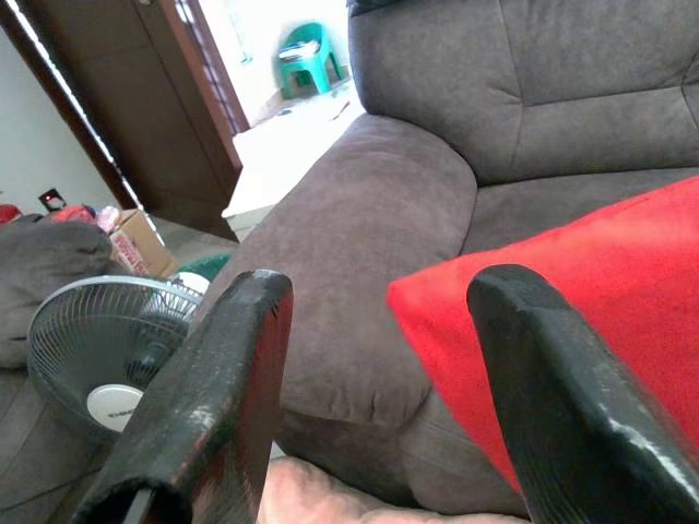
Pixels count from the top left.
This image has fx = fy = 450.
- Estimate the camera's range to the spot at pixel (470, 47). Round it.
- From the lens, the spot at pixel (470, 47) is about 72 cm away.
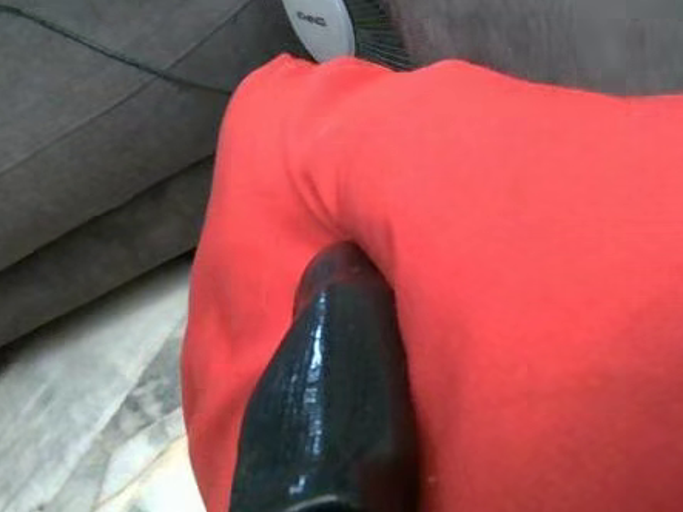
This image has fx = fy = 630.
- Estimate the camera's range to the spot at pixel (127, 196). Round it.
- From the lens, the spot at pixel (127, 196) is about 76 cm away.
